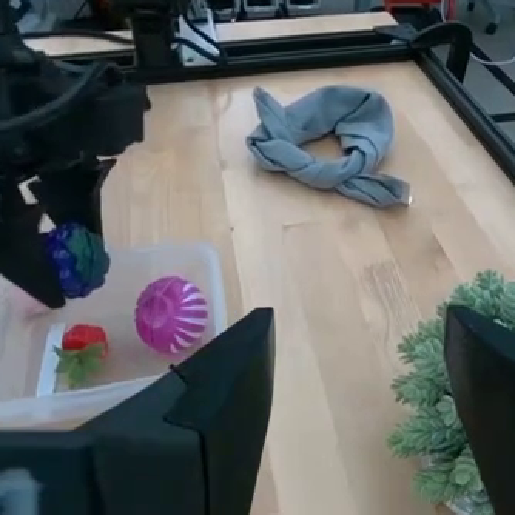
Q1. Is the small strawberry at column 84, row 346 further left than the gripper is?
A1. Yes

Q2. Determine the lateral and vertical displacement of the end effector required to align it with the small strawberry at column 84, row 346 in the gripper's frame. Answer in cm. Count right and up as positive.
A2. -17, -13

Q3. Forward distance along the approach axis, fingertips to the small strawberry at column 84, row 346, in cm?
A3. 20

